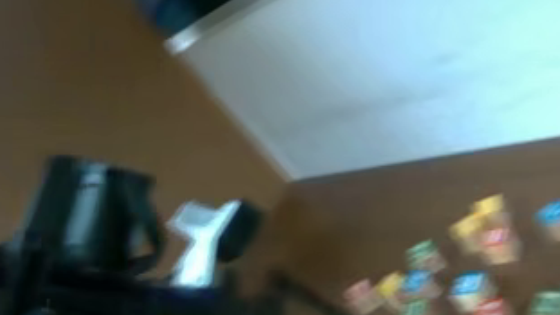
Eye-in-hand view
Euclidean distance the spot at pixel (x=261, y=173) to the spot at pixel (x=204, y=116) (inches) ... 6.8
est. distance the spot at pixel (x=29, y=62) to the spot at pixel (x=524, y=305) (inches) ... 34.3
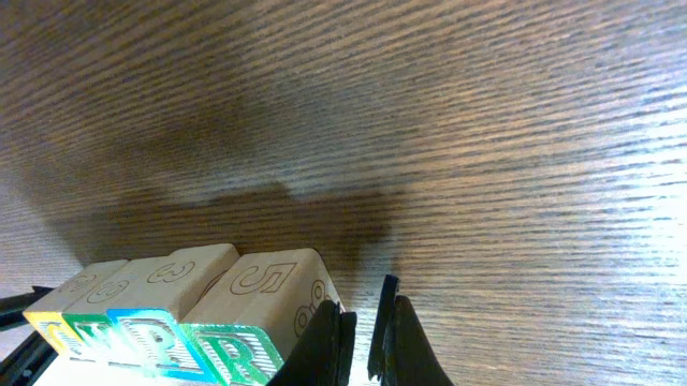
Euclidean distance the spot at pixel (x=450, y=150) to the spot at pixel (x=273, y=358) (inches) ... 2.6
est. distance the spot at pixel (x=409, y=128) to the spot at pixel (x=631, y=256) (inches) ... 2.1
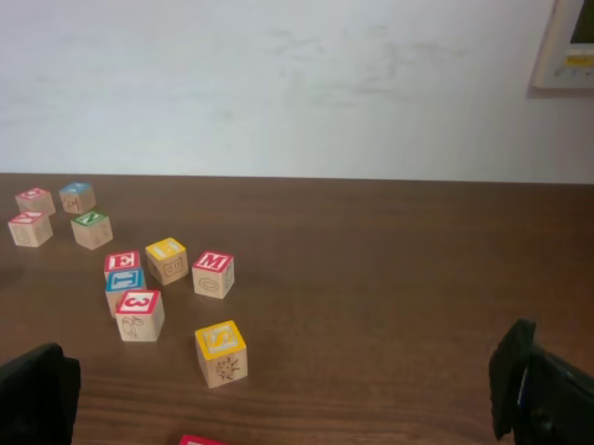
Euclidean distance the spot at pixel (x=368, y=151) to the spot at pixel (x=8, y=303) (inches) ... 19.4
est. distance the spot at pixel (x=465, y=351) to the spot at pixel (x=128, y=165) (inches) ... 20.7
